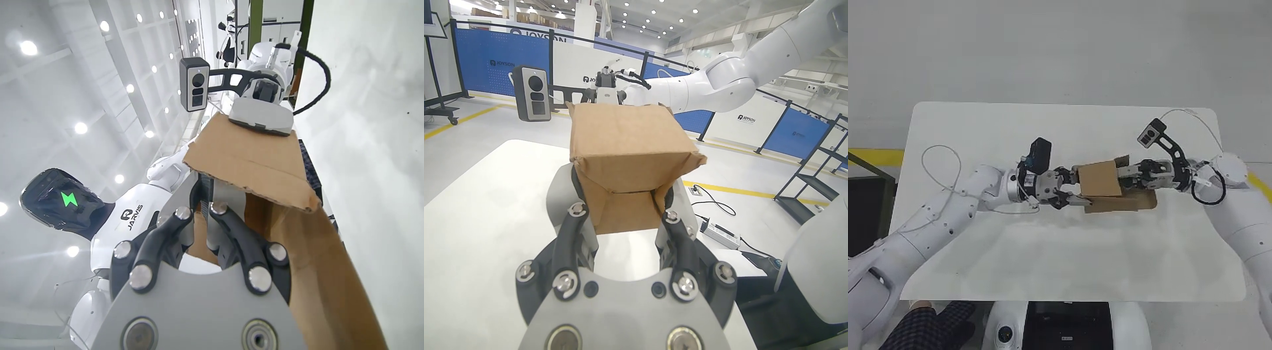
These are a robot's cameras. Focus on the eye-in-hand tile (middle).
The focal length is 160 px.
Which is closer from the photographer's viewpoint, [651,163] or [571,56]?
[651,163]

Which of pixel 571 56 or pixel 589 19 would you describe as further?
pixel 589 19

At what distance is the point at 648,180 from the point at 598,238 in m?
0.251

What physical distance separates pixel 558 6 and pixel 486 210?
5.565m

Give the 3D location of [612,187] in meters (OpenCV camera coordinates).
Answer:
(-0.010, 0.006, 0.110)

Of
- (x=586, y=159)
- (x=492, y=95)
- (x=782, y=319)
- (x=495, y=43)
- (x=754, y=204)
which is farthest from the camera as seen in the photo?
(x=492, y=95)

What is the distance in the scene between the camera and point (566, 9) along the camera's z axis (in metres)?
3.533

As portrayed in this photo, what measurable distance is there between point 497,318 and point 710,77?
543 millimetres

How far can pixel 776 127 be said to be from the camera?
310.8 cm

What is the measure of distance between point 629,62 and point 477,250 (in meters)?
2.903

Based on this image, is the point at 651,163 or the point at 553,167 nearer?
the point at 651,163

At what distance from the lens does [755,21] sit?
3.530 m

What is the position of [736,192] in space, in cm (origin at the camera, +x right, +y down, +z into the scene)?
(132.3, 17.1, 186.0)

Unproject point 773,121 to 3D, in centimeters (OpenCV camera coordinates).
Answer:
(300.9, -114.7, 306.9)

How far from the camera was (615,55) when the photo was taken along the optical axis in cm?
235.7

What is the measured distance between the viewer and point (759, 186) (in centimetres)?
209.9

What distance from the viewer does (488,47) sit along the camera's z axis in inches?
85.82

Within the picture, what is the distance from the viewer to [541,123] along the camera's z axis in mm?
2250

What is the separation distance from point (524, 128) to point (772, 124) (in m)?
4.496

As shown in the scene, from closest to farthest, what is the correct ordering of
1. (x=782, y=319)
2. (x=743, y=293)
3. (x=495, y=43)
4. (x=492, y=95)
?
(x=782, y=319), (x=743, y=293), (x=495, y=43), (x=492, y=95)

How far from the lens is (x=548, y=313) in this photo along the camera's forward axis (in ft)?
0.167

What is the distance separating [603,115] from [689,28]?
279.66 inches

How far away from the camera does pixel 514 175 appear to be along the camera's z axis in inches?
15.80
